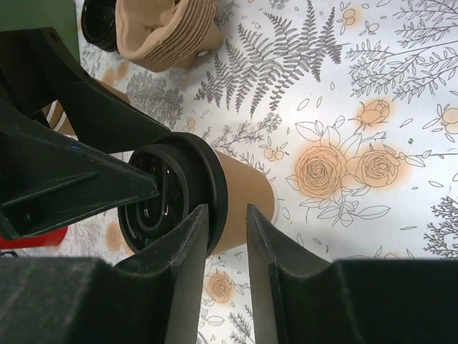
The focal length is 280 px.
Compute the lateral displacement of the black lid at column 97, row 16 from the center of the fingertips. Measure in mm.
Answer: 189 millimetres to the left
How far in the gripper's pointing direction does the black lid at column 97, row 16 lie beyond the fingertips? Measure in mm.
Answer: 349 millimetres
